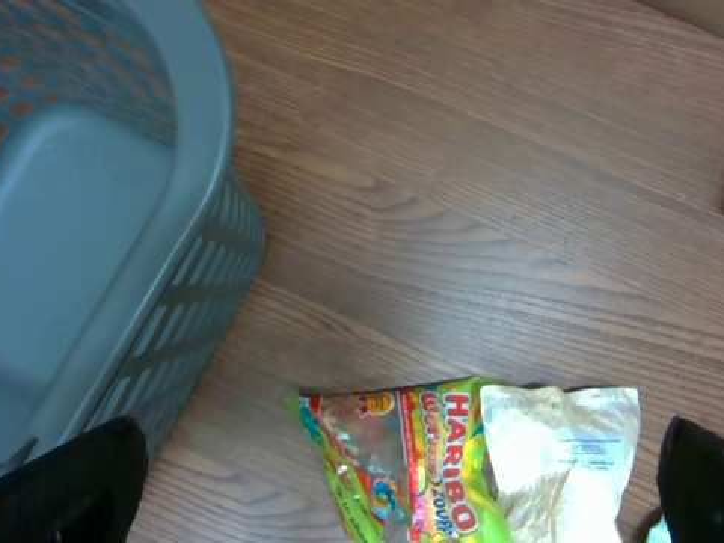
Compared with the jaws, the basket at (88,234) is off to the left.
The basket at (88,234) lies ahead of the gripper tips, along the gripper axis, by 32.5 cm.
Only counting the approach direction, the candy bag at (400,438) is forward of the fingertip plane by 22.1 cm.
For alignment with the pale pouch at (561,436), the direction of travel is right.
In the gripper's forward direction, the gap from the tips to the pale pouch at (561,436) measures 21.7 cm.
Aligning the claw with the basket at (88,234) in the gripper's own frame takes 27.1 cm left and 8.4 cm down.
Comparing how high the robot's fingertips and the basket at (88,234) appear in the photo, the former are lower.
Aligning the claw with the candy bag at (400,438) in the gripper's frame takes 0.2 cm right and 21.6 cm down.
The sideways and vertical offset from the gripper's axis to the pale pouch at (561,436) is 12.8 cm right and 21.0 cm down.
